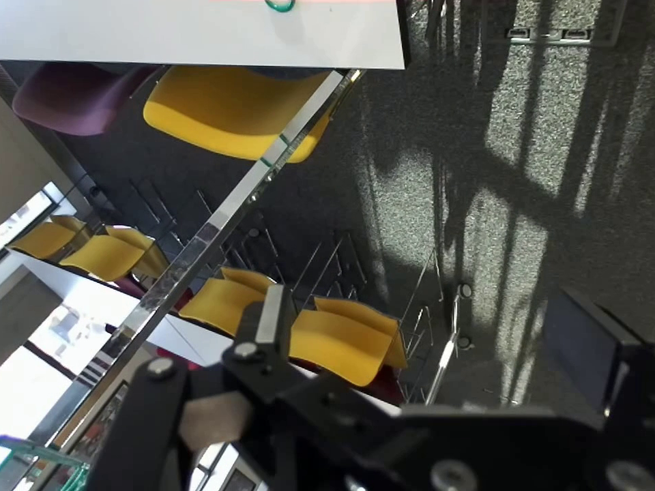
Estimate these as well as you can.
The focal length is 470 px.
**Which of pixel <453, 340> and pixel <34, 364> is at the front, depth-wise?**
Pixel <453, 340>

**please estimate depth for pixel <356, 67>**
75cm

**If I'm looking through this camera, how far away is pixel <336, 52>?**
75cm

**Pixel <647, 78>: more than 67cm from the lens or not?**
Yes

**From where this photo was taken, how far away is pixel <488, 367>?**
286cm

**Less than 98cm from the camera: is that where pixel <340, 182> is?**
No

